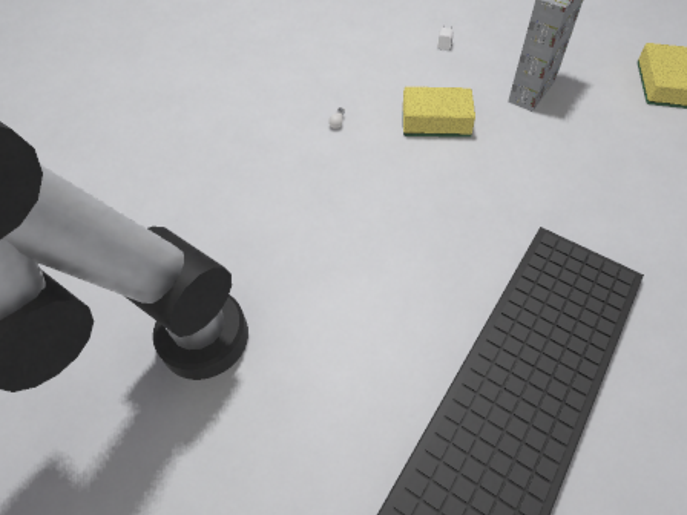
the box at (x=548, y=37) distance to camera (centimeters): 67.8
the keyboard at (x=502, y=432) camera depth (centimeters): 51.1
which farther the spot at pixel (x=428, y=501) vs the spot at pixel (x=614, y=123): spot at pixel (x=614, y=123)
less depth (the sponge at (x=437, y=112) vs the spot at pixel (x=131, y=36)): sponge at (x=437, y=112)
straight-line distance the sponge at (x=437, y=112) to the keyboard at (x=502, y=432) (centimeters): 43.0
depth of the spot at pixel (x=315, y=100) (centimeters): 80.8
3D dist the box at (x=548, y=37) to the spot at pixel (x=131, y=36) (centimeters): 68.3
